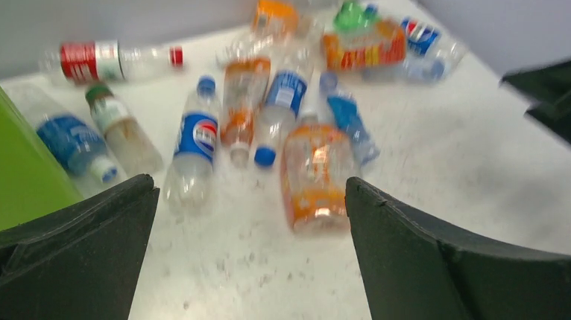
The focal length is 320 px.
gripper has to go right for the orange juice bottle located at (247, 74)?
No
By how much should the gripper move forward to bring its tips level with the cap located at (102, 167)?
0.17 meters from the fingertips.
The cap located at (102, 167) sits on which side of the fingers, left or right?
My answer: left.
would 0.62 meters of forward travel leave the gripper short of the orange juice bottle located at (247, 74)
No
